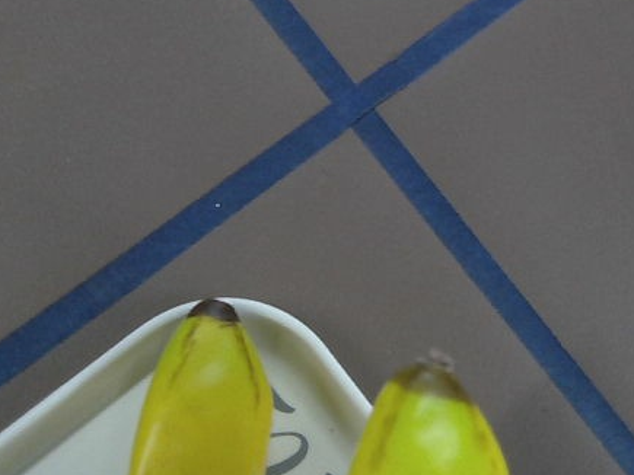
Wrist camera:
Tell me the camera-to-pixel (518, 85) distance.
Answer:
0.216 m
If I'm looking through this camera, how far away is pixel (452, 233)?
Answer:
0.208 m
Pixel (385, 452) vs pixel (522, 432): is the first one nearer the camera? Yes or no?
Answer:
yes
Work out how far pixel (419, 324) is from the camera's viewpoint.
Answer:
0.203 m
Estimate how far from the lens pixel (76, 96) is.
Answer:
0.200 m
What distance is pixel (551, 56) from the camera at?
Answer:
0.219 m
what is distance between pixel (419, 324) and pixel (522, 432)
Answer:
0.045 m
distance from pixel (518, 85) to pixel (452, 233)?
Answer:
0.055 m
